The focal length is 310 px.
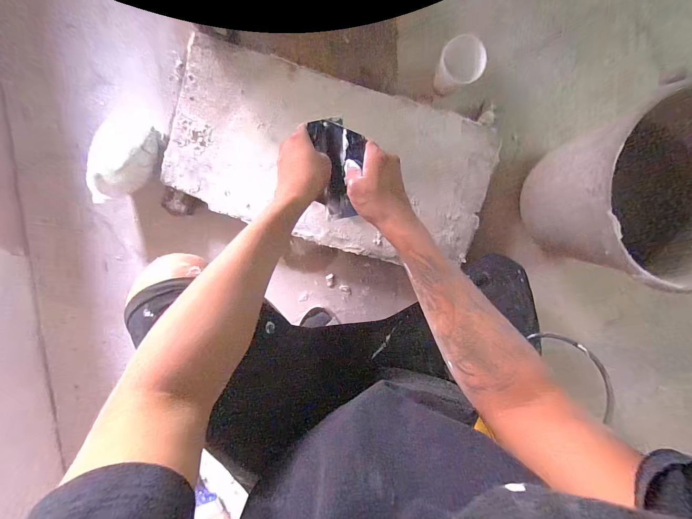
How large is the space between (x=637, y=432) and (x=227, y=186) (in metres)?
1.083

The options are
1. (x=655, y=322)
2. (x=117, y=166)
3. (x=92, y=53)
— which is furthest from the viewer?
(x=655, y=322)

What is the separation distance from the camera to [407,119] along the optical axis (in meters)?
0.589

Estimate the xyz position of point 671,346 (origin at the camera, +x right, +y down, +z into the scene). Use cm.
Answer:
(75.1, 20.2, 70.5)

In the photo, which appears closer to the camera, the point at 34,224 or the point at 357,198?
the point at 357,198

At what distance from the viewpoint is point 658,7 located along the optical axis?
605 mm

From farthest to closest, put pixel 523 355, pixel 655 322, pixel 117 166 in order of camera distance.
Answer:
pixel 655 322
pixel 117 166
pixel 523 355

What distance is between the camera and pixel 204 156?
58.1 cm

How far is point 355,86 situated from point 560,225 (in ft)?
1.450

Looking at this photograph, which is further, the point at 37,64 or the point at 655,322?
the point at 655,322

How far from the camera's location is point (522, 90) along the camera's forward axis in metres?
0.620

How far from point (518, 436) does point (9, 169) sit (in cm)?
90.0

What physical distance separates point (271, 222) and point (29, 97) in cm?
61.8

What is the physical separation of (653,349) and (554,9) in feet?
2.513

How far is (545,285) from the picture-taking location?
0.703 metres

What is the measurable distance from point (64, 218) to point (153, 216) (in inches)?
6.99

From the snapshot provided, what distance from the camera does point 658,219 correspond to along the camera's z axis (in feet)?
1.908

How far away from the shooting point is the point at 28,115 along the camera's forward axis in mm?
576

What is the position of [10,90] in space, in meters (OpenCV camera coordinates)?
(-0.609, -0.307, 0.555)

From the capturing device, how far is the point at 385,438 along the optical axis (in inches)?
10.58

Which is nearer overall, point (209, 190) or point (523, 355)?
point (523, 355)

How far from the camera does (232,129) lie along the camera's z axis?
57.5 centimetres

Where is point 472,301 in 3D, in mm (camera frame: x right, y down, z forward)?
(138, 46, 333)
